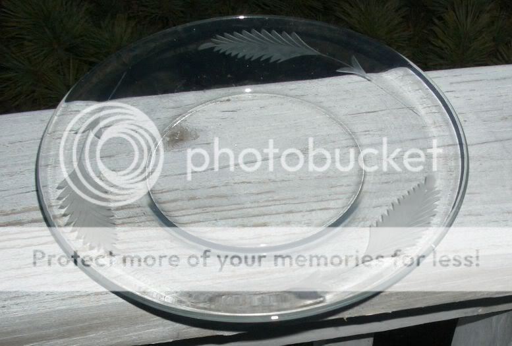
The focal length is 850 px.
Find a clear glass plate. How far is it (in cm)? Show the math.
Pixel: (231, 174)
Opposite edges: (37, 177), (465, 157)
Span in the image = sqrt((465 - 37)^2 + (177 - 157)^2) = 428 px
Actual span: about 20.5 cm
Distance from the camera = focal length * actual span / span in the image = 850 * 20.5 / 428 = 40.7 cm
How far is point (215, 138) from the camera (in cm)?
42.3
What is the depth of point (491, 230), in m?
0.370
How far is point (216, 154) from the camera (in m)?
0.416
